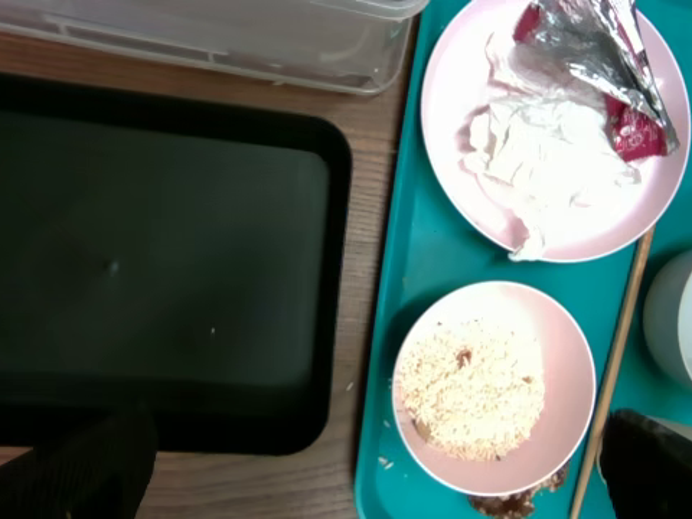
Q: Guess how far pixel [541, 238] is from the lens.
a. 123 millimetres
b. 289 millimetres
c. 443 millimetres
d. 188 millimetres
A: b
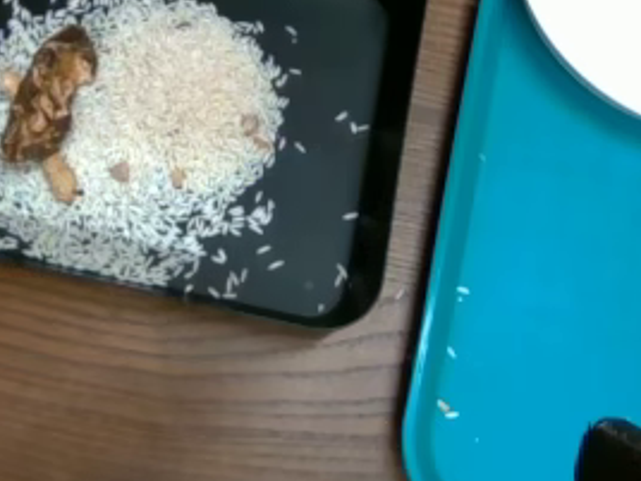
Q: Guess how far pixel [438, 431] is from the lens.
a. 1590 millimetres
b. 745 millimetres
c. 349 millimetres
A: c
